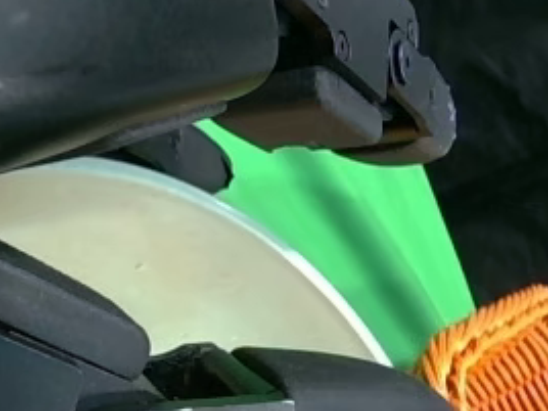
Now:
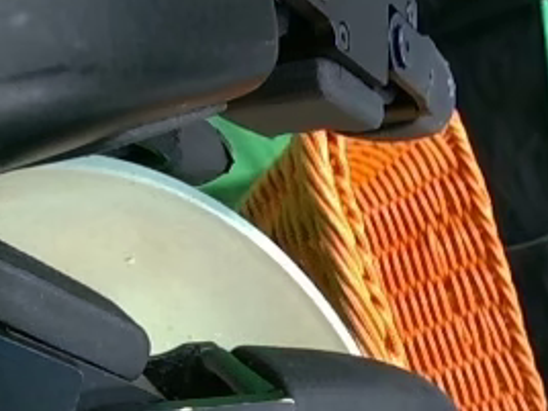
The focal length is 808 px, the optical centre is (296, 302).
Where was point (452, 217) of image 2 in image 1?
out of view
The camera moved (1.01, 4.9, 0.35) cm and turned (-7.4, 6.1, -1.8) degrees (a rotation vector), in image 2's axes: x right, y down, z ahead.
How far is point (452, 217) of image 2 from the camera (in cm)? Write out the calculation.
In image 1: out of view, so can't triangulate
Estimated depth ≈ 42.5 cm
